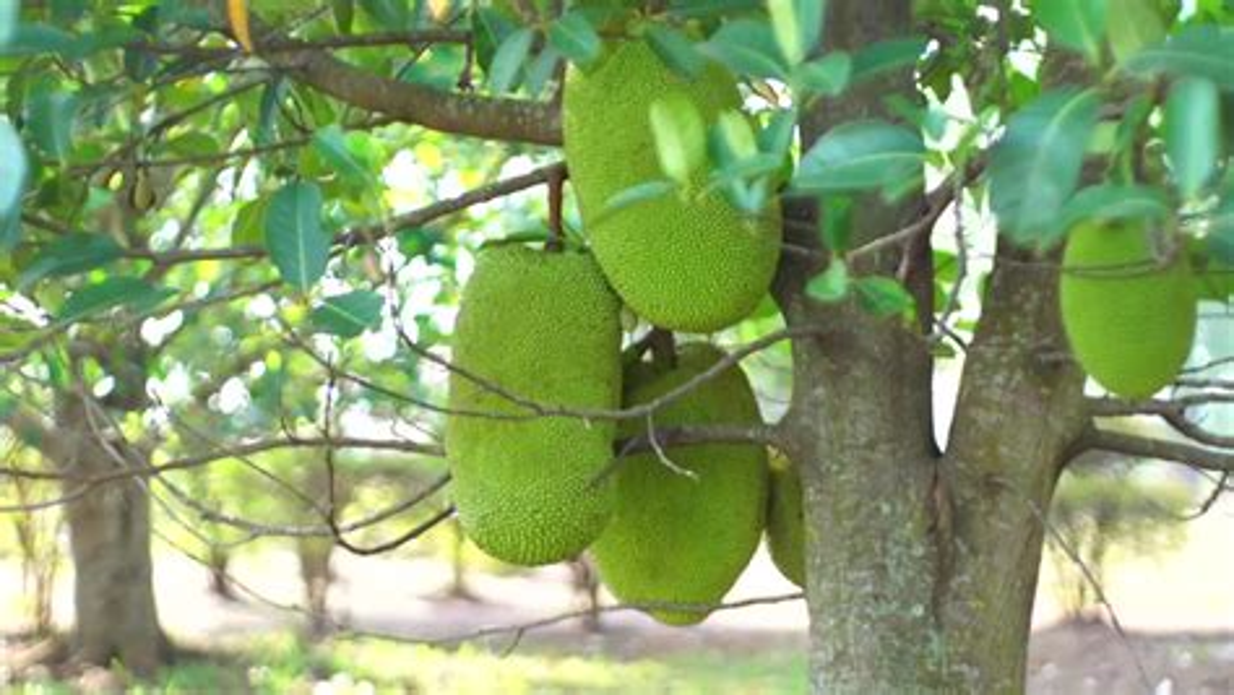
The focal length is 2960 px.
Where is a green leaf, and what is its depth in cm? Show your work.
Pixel: (1040, 165)
Edge pixels: (1014, 238), (1068, 89)
Size in pixels = √((1068 - 1014)² + (238 - 89)²) = 158 px
True size ≈ 13.2 cm
Depth = focal length × true size / size in pixels = 2960 × 13.2 / 158 = 247.3 cm
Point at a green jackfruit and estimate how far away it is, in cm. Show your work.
Pixel: (540, 365)
Edge pixels: (527, 563), (540, 253)
Size in pixels = √((540 - 527)² + (563 - 253)²) = 310 px
True size ≈ 38.5 cm
Depth = focal length × true size / size in pixels = 2960 × 38.5 / 310 = 367.6 cm
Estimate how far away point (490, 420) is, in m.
3.697
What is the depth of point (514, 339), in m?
3.678
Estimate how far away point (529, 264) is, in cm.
375.4
